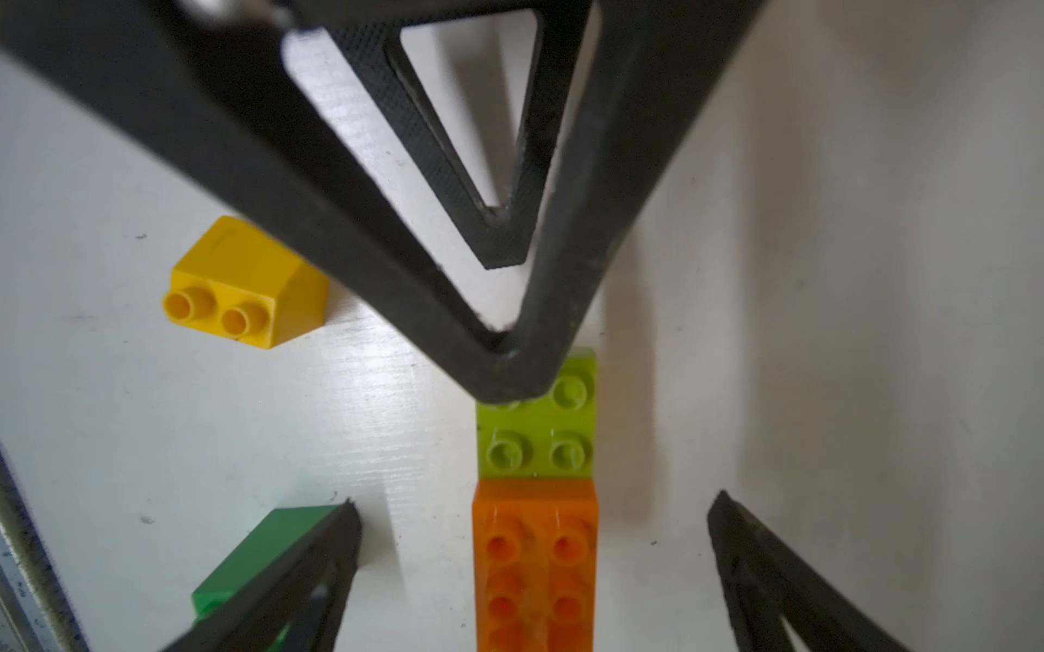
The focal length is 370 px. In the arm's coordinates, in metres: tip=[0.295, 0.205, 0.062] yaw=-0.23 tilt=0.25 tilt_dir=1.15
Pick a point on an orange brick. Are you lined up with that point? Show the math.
Orange brick: at (534, 519)
Where the gripper would land: (529, 529)
Error right in the picture ~ 0.002 m
Error up in the picture ~ 0.006 m
Picture right, in the arm's axes = (cos(yaw), sin(yaw)) = (cos(-0.23), sin(-0.23)) = (0.974, -0.228)
Picture up, in the arm's axes = (-sin(yaw), cos(yaw)) = (0.228, 0.974)
Move = error right * picture right + error up * picture up = 0.002 * (0.974, -0.228) + 0.006 * (0.228, 0.974) = (0.003, 0.005) m
Target = tip + move = (0.295, 0.205) + (0.003, 0.005) = (0.298, 0.210) m
Distance to move = sqrt(0.003**2 + 0.005**2) = 0.006 m
Lined up (within 0.02 m)? 0.006 < 0.02, so yes
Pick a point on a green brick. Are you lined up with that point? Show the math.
Green brick: at (284, 526)
Where the gripper would land: (529, 529)
Error right in the picture ~ -0.096 m
Error up in the picture ~ -0.037 m
Picture right, in the arm's axes = (cos(yaw), sin(yaw)) = (cos(-0.23), sin(-0.23)) = (0.974, -0.228)
Picture up, in the arm's axes = (-sin(yaw), cos(yaw)) = (0.228, 0.974)
Move = error right * picture right + error up * picture up = -0.096 * (0.974, -0.228) + (-0.037) * (0.228, 0.974) = (-0.102, -0.014) m
Target = tip + move = (0.295, 0.205) + (-0.102, -0.014) = (0.193, 0.191) m
Distance to move = sqrt((-0.102)**2 + (-0.014)**2) = 0.103 m
Lined up (within 0.02 m)? 0.103 >= 0.02, so no
